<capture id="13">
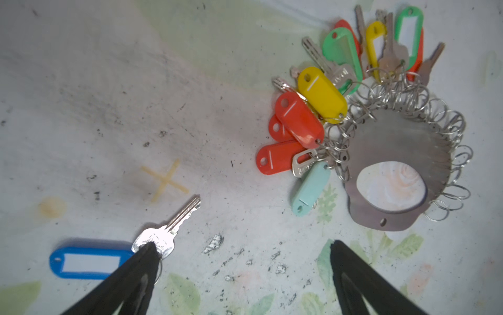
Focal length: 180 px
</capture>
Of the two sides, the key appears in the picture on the left.
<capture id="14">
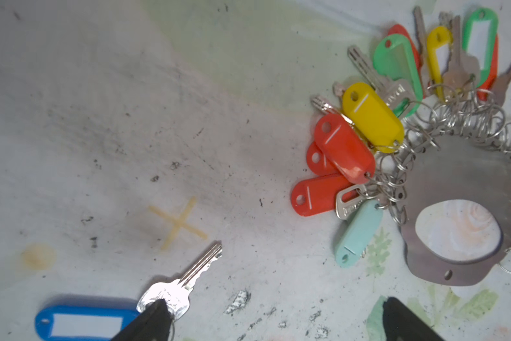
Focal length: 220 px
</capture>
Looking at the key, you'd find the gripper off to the right in this shot.
